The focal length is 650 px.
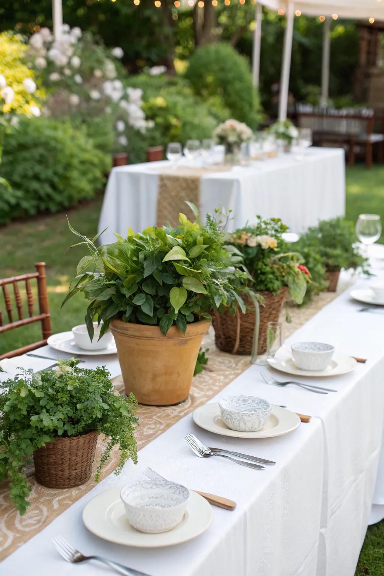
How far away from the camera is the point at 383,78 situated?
54.3ft

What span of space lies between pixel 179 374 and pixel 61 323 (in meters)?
2.96

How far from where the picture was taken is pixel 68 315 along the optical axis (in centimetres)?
458

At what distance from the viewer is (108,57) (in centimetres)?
936

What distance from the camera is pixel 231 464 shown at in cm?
132

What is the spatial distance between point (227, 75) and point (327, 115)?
280 cm

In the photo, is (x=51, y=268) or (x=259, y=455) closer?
(x=259, y=455)

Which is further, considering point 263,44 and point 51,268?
point 263,44

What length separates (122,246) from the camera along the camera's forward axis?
156cm

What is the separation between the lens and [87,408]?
1.22 meters

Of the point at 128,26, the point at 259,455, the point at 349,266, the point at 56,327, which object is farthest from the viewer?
the point at 128,26

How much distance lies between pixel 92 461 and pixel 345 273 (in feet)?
6.54

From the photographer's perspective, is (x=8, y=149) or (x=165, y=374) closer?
(x=165, y=374)

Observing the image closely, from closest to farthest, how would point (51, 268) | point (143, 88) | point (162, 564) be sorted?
point (162, 564) → point (51, 268) → point (143, 88)

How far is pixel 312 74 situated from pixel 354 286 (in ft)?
54.9

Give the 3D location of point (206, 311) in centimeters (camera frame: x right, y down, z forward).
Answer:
(4, 6, 166)

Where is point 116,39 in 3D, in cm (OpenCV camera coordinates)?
(-174, -574, 1515)

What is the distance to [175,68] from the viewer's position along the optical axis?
1647cm

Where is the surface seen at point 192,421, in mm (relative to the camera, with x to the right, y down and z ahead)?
(2, 311, 1527)

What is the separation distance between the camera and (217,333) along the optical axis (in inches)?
79.5

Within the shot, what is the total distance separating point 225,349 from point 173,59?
1404 cm

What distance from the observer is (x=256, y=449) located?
138cm

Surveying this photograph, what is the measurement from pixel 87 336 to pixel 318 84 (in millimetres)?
17647
